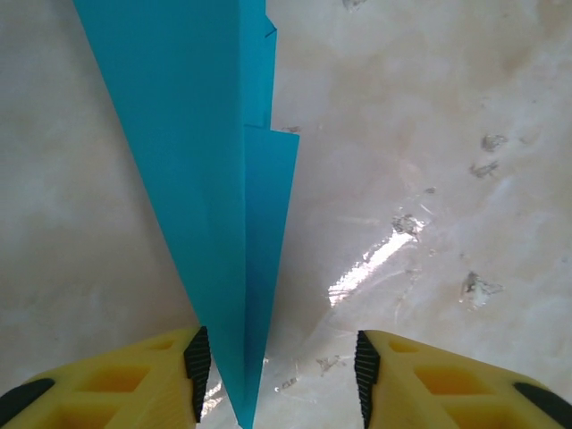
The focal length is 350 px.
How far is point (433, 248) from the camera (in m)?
0.13
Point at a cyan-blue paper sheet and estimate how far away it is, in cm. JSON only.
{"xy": [188, 66], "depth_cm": 9.3}
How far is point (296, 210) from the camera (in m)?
0.12
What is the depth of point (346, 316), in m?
0.12
